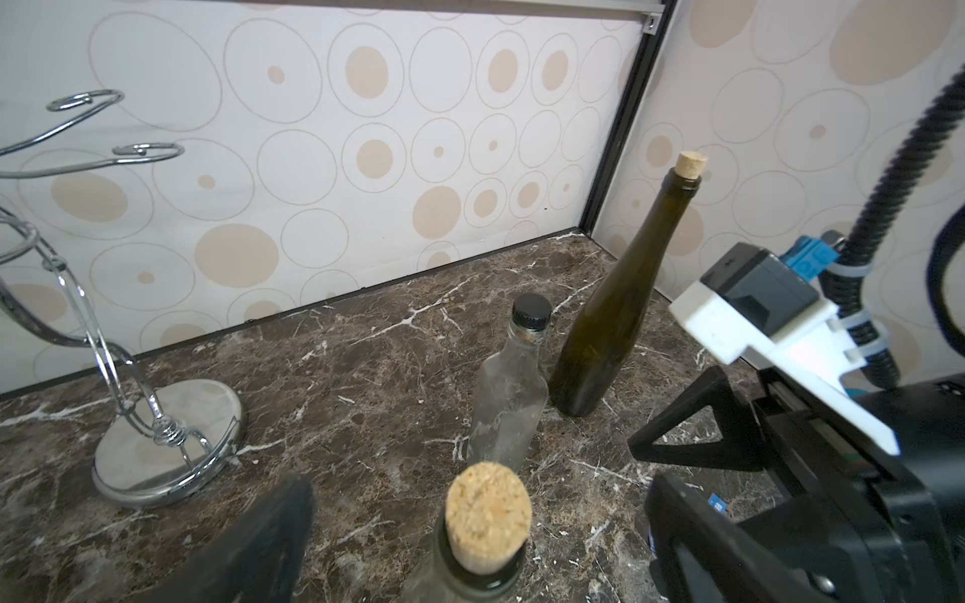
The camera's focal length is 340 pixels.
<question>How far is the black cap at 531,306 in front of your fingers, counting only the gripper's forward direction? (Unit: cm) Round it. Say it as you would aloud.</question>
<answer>Fifteen centimetres</answer>
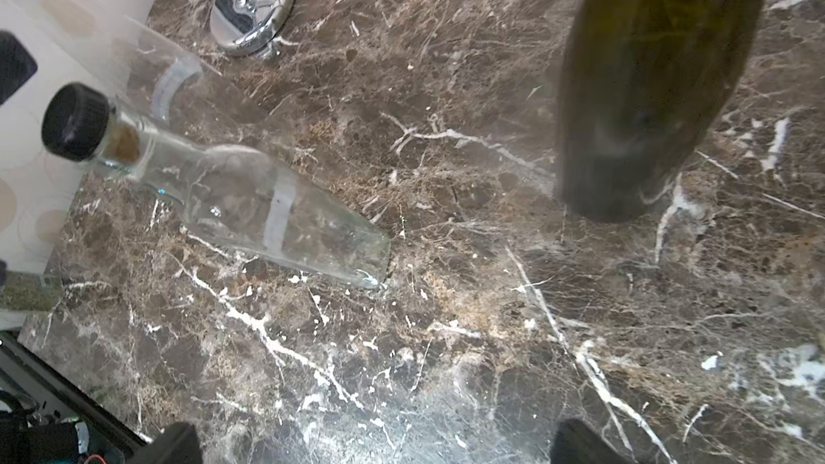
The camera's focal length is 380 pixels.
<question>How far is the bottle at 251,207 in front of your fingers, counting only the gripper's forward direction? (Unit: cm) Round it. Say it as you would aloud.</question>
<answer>Fourteen centimetres</answer>
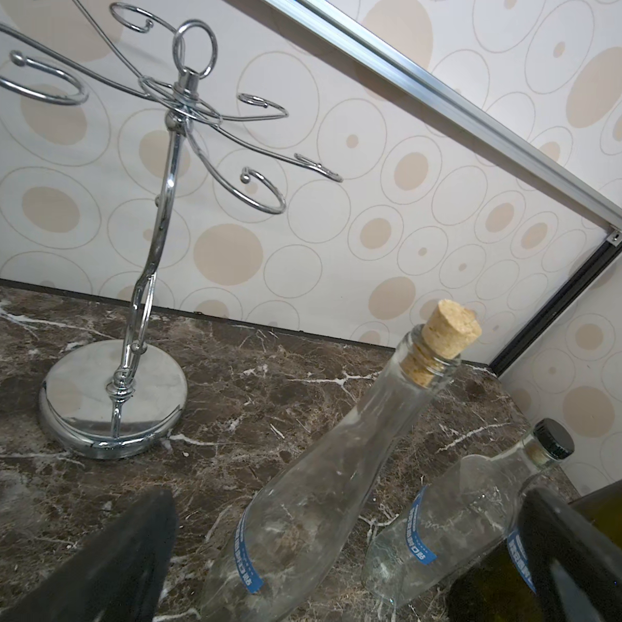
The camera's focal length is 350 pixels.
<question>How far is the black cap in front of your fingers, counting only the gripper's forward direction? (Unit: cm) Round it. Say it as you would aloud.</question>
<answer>Thirteen centimetres</answer>
